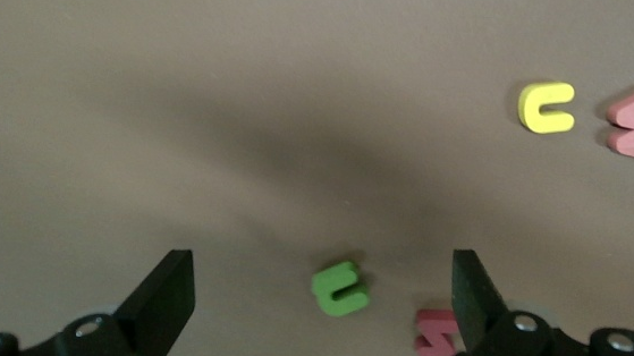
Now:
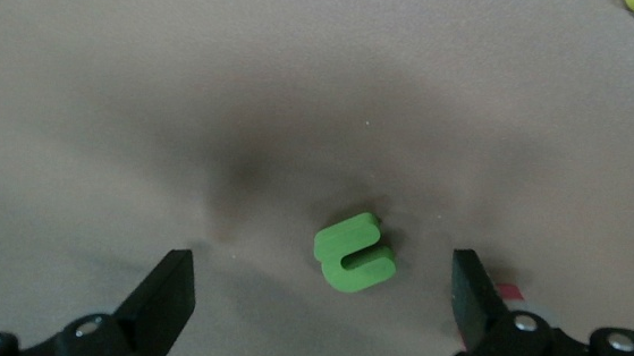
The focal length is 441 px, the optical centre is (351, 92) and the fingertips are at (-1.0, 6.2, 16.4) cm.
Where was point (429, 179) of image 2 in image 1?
[390, 239]
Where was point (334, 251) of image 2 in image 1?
[326, 287]
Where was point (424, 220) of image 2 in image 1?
[388, 267]
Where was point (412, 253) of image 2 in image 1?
[380, 289]
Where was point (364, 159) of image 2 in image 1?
[346, 225]
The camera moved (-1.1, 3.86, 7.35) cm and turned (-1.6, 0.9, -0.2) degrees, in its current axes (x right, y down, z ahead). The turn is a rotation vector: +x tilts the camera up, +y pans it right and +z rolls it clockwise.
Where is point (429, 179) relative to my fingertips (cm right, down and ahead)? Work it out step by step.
Match in image 1: (390, 239)
Lens distortion: small
With the camera's turn undone = (390, 239) rotated by (1.6, -0.9, 0.2) degrees = (382, 225)
Parallax in x = 382 − 429 = -47 px
Pixels from centre = 382 − 351 = 31 px
Depth = (focal length × move right − pixels from centre × move ahead) ÷ parallax = (441 × (-1.1) − 31 × 7.35) ÷ (-47) = (-485.1 − 227.85) ÷ (-47) = -712.95 ÷ (-47) = 15.2 cm
Right of the camera = (x − centre x) × depth ÷ focal length = (429 − 351) × 15.2 ÷ 441 = 2.7 cm
Down from the camera = (y − centre y) × depth ÷ focal length = (179 − 92) × 15.2 ÷ 441 = 3.0 cm
Offset = (right, down, depth) − fingertips = (2.7, 3.0, 15.2) − (-1.0, 6.2, 16.4) = (3.7, -3.2, -1.2) cm
If I closed now, would that point be between the fingertips? no
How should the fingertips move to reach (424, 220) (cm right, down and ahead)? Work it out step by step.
Match in image 1: (388, 267)
Lens distortion: small
With the camera's turn undone = (388, 267) rotated by (1.6, -0.9, 0.2) degrees = (380, 253)
Parallax in x = 380 − 424 = -44 px
Pixels from centre = 380 − 351 = 29 px
Depth = (focal length × move right − pixels from centre × move ahead) ÷ parallax = (441 × (-1.1) − 29 × 7.35) ÷ (-44) = (-485.1 − 213.15) ÷ (-44) = -698.25 ÷ (-44) = 15.9 cm
Right of the camera = (x − centre x) × depth ÷ focal length = (424 − 351) × 15.9 ÷ 441 = 2.6 cm
Down from the camera = (y − centre y) × depth ÷ focal length = (220 − 92) × 15.9 ÷ 441 = 4.6 cm
Offset = (right, down, depth) − fingertips = (2.6, 4.6, 15.9) − (-1.0, 6.2, 16.4) = (3.6, -1.6, -0.5) cm
If I closed now, would that point be between the fingertips? maybe
